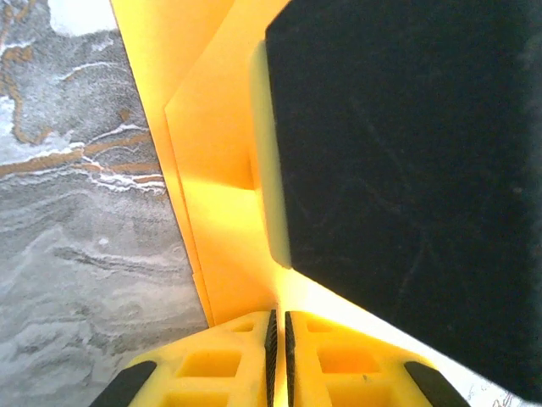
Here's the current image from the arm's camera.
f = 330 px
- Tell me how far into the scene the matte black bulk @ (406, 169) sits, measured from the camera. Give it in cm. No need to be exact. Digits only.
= 4
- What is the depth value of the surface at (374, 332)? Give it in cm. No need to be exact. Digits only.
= 12
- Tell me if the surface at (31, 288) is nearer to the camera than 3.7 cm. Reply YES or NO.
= NO
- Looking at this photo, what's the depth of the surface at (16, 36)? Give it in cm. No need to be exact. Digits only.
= 6
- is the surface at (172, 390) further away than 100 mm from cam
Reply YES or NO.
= NO
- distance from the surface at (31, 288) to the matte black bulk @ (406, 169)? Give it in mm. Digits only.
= 71
